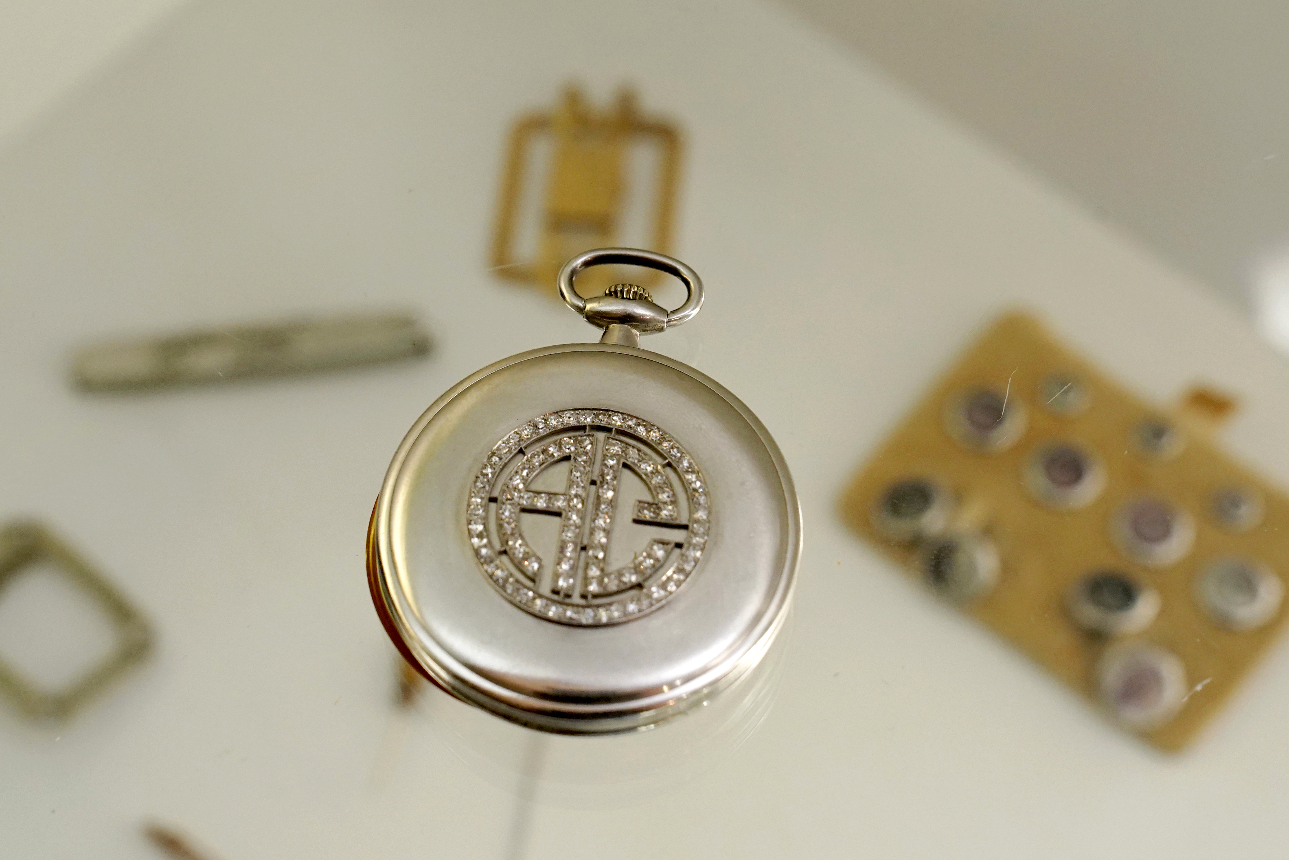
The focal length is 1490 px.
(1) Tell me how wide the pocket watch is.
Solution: 45 mm
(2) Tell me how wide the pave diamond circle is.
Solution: 27 mm
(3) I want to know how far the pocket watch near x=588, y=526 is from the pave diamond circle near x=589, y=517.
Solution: 1 mm
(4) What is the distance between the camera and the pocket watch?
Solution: 163 mm
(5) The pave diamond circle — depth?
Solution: 164 mm
